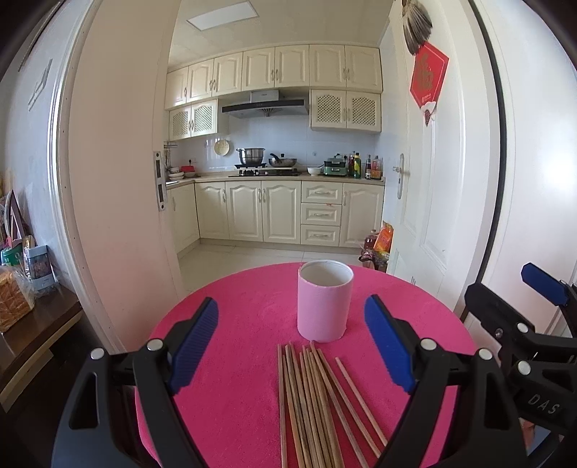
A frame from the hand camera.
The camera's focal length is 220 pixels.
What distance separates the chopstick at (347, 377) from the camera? Roughly 24.3 cm from the viewpoint.
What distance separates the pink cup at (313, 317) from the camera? Roughly 29.9 cm from the viewpoint.
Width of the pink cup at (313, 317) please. Around 7.5 cm across.
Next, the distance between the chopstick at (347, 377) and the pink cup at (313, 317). About 10.0 cm apart.
